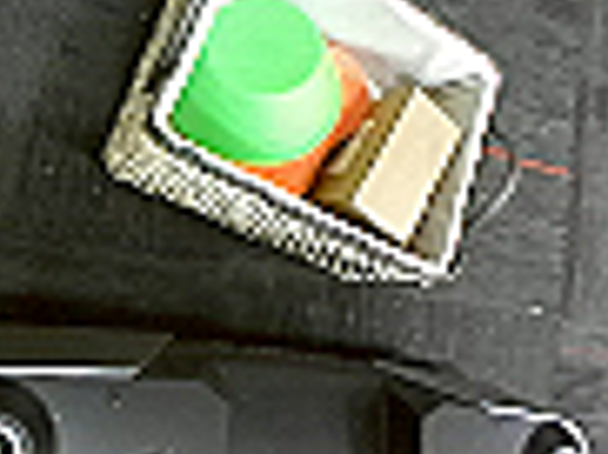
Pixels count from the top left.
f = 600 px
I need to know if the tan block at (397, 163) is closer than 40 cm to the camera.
nope
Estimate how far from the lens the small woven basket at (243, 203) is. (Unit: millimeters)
630 mm
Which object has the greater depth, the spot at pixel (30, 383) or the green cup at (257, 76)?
the green cup at (257, 76)
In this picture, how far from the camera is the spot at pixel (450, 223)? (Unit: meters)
0.711 m
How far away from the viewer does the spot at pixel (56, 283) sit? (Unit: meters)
0.640 m
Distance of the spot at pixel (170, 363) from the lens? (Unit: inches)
18.6 in
